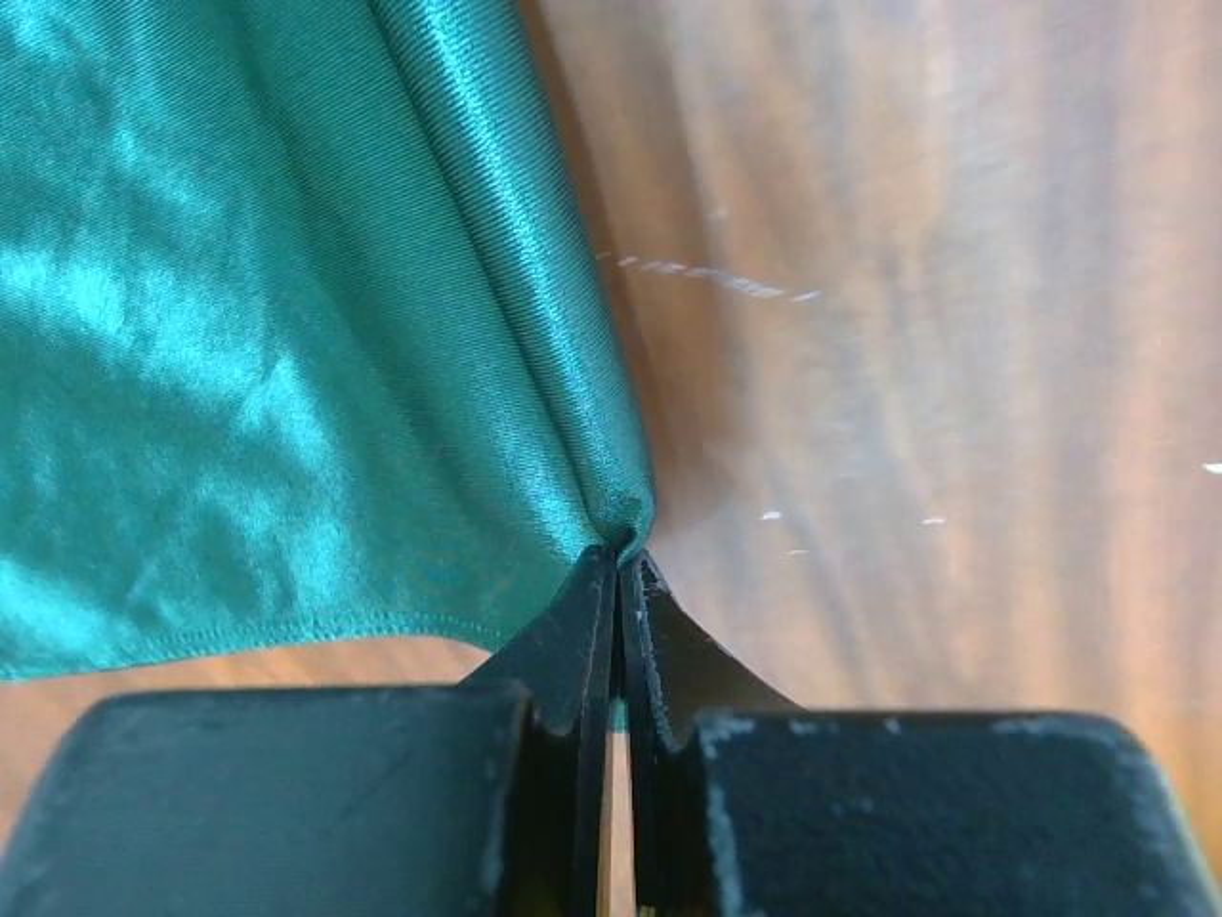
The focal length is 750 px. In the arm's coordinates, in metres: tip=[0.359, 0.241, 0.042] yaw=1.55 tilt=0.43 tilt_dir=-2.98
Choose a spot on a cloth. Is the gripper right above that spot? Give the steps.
Cloth: pixel (316, 396)
Spot straight below the gripper: (625, 526)
Error right in the image ~ -0.071 m
Error up in the image ~ 0.024 m
Image right, in the arm's axes = (cos(yaw), sin(yaw)) = (cos(1.55), sin(1.55)) = (0.021, 1.000)
Image up, in the arm's axes = (-sin(yaw), cos(yaw)) = (-1.000, 0.021)
Move = error right * image right + error up * image up = -0.071 * (0.021, 1.000) + 0.024 * (-1.000, 0.021) = (-0.025, -0.070) m
New position = tip + move = (0.359, 0.241) + (-0.025, -0.070) = (0.334, 0.171) m
Length of the move = sqrt((-0.025)**2 + (-0.070)**2) = 0.074 m
Lined up (within 0.02 m)? 0.074 >= 0.02, so no
